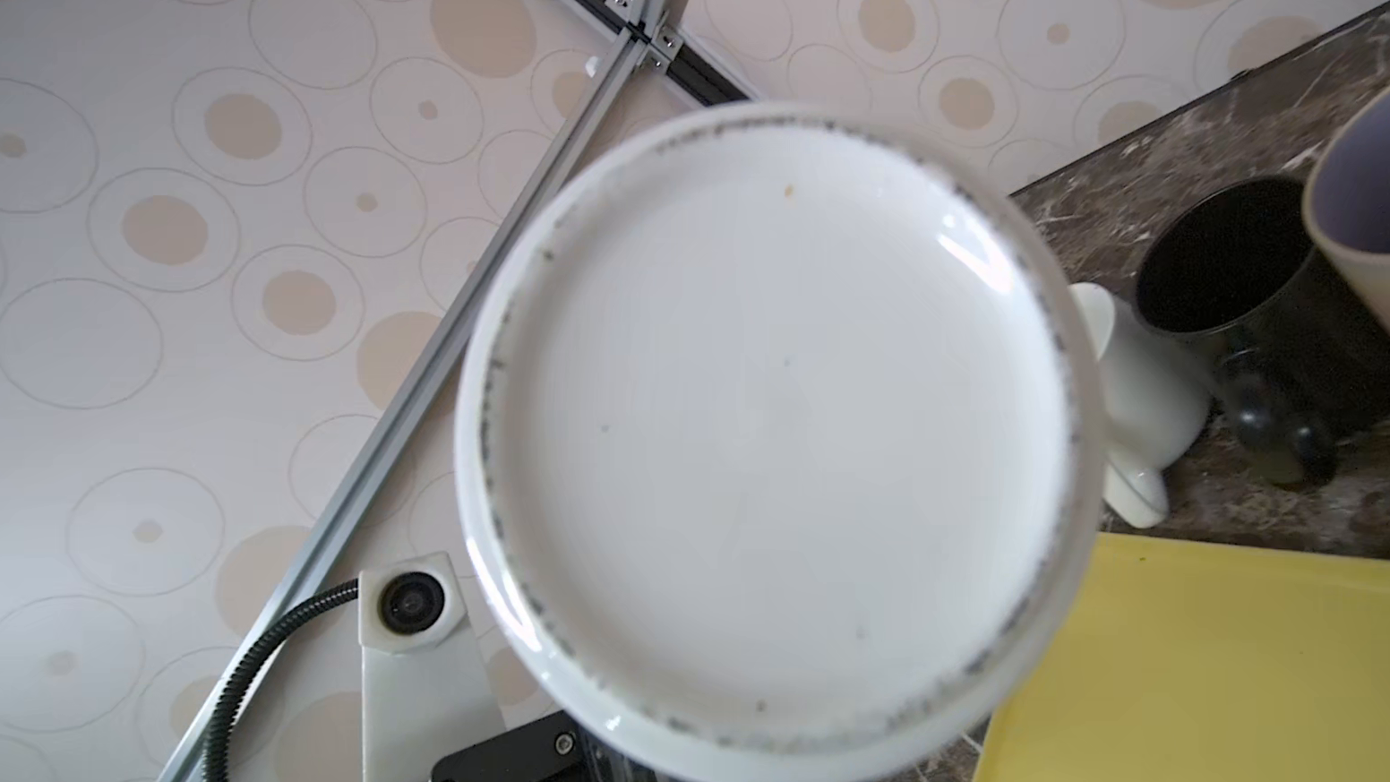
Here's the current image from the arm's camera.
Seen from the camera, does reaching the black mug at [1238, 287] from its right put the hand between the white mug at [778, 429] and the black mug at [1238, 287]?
No

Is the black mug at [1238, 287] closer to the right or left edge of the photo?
Right

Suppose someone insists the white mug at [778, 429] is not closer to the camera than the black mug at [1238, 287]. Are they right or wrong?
Wrong

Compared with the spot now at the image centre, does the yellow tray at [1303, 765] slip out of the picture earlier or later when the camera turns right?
Later

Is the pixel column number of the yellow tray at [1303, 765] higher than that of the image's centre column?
Yes

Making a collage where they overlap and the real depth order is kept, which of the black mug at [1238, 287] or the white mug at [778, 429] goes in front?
The white mug

